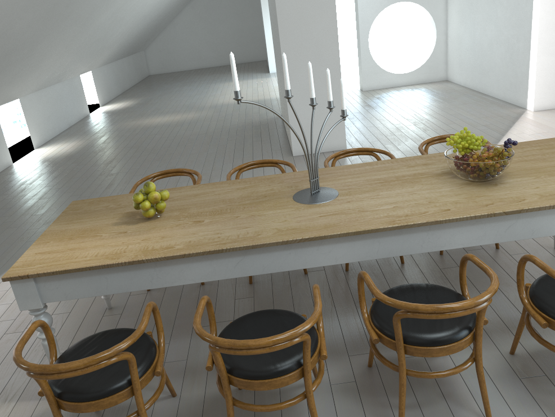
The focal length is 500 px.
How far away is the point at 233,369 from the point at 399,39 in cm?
1627

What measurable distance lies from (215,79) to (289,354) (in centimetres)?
1382

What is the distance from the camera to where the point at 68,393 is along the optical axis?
6.72 ft

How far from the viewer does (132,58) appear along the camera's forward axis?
1636cm

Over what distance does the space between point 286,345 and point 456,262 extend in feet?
6.90

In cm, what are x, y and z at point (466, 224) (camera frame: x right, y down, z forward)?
(92, 8, 244)

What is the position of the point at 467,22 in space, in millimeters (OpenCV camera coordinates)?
(3399, -3328, 8831)

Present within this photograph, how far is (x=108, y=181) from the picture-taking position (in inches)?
253

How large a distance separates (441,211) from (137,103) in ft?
36.4

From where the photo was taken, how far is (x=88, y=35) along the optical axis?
29.1 feet

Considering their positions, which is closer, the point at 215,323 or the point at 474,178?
the point at 215,323

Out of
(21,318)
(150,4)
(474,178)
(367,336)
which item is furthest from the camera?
(150,4)

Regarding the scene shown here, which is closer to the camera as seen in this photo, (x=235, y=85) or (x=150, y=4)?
(x=235, y=85)

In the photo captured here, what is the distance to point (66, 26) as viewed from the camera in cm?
730

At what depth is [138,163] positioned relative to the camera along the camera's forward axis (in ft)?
23.2

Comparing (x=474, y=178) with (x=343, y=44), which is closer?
(x=474, y=178)

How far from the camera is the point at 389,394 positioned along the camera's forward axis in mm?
2476

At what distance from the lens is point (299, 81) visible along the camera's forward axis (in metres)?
6.12

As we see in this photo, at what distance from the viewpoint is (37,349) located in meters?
3.19

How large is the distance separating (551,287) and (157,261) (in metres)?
1.85

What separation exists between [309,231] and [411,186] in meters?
0.75

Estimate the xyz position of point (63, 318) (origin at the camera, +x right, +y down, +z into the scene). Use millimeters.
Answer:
(-1491, 762, 3501)

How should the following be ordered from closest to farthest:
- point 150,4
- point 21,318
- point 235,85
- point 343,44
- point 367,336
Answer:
point 235,85 < point 367,336 < point 21,318 < point 150,4 < point 343,44
